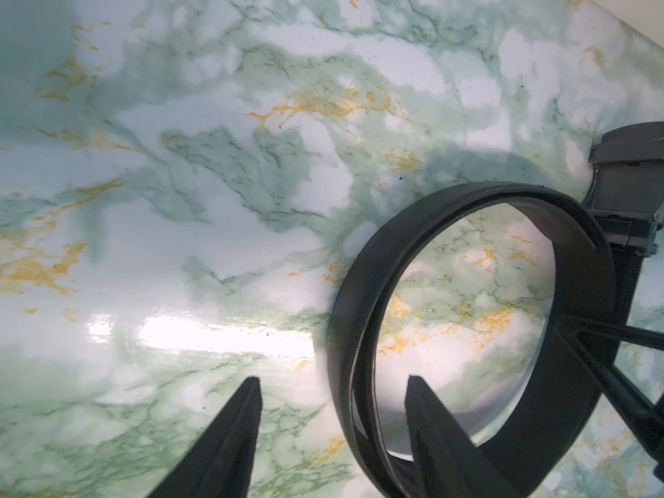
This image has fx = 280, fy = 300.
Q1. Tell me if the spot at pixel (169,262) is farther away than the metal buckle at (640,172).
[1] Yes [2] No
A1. 2

